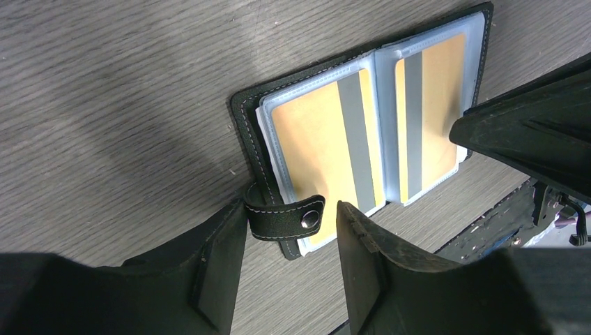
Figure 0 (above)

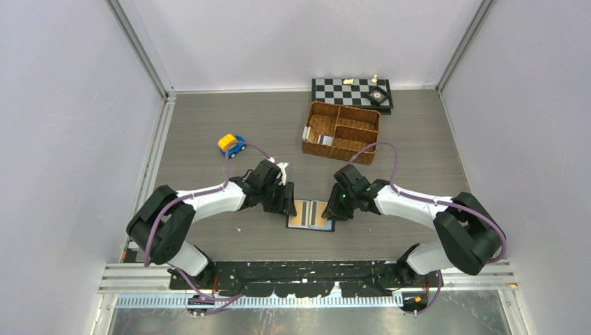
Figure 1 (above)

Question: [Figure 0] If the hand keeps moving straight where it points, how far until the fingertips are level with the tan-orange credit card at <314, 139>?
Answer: Around 2.1 cm

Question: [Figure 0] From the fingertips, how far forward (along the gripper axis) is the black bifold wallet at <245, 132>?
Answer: Around 1.6 cm

